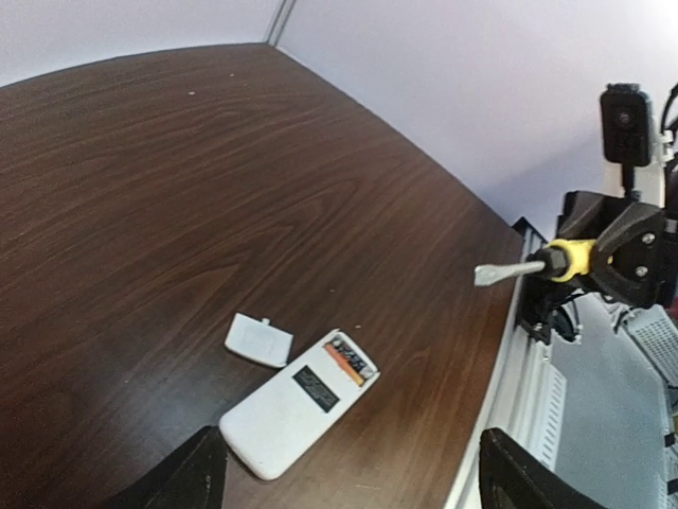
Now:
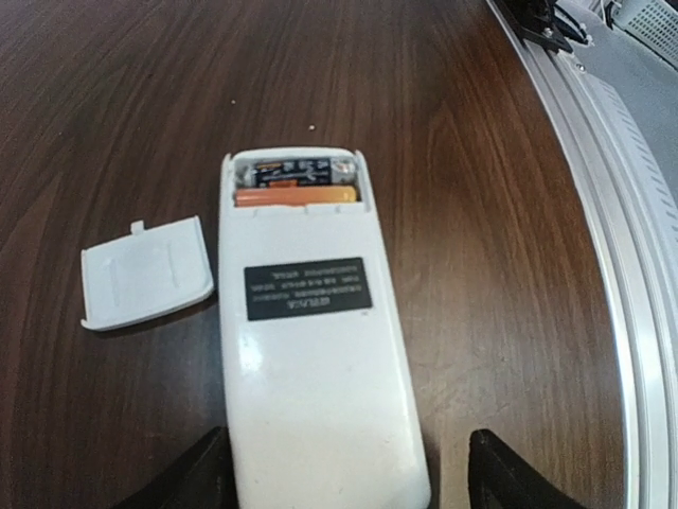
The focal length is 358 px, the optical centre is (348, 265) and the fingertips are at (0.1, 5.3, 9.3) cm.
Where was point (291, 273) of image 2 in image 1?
[317, 381]
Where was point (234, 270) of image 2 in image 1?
[300, 363]
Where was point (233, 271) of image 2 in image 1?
[300, 363]
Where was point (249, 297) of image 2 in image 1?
[298, 373]
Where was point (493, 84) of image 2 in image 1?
[468, 347]
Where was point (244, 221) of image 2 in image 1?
[319, 353]
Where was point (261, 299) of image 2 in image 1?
[301, 377]
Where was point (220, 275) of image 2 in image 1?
[293, 362]
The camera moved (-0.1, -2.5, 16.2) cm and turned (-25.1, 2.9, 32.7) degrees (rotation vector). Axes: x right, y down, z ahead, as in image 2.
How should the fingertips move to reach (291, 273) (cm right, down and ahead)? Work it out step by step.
Match in image 1: (317, 381)
Lens distortion: too large to triangulate
Depth by eye ≈ 10.5 cm
Right of the camera = (x - centre x) · depth / focal length = (291 - 348) · 10.5 / 358 = -1.7 cm
Down from the camera = (y - centre y) · depth / focal length = (273 - 265) · 10.5 / 358 = 0.2 cm
From the fingertips = (right, down, depth) - fingertips = (-1.7, 0.2, 10.5) - (0.1, 5.3, 9.3) = (-1.8, -5.1, 1.2) cm
Would the fingertips close on that exact spot? no
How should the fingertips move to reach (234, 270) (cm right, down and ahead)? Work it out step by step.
Match in image 1: (300, 363)
Lens distortion: small
With the camera's turn undone = (300, 363) rotated by (25.1, -2.9, -32.7) degrees = (300, 227)
Parallax in x = 300 - 234 = 66 px
Pixels from centre = 300 - 348 = -48 px
Depth = (focal length · move right - pixels from centre · move ahead) / parallax = (358 · (-0.1) - (-48) · 16.2) / 66 = (-35.8 - (-777.6)) / 66 = 741.8 / 66 = 11.2 cm
Right of the camera = (x - centre x) · depth / focal length = (234 - 348) · 11.2 / 358 = -3.6 cm
Down from the camera = (y - centre y) · depth / focal length = (270 - 265) · 11.2 / 358 = 0.2 cm
From the fingertips = (right, down, depth) - fingertips = (-3.6, 0.2, 11.2) - (0.1, 5.3, 9.3) = (-3.7, -5.1, 1.9) cm
Would the fingertips close on that exact spot? no
